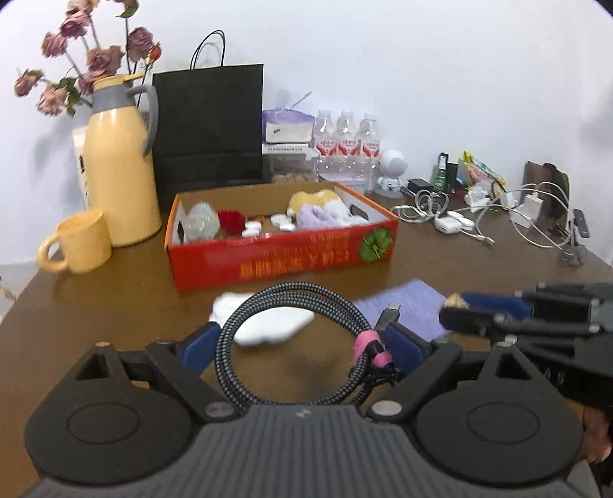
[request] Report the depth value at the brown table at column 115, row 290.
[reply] I'd estimate 34.1 cm.
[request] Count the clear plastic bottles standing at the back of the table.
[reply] There are three clear plastic bottles.
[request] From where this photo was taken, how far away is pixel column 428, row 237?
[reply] I'd estimate 53.7 cm.
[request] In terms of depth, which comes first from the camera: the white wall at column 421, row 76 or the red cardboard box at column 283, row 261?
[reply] It's the red cardboard box.
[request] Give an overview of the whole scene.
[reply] A brown table against a white wall holds an open red box of assorted items, with a yellow jug of dried-looking flowers, a yellow mug and a black paper bag on the left. Bottles, a small white device and tangled white cables sit towards the back and right. In the foreground, black gripper jaws are at a coiled dark cable with a pink band, and another robotic gripper reaches in from the right.
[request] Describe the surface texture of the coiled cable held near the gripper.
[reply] Braided, with a fine woven pattern
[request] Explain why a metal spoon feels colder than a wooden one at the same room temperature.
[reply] Metal conducts heat away from your hand faster than wood does, so it feels colder.
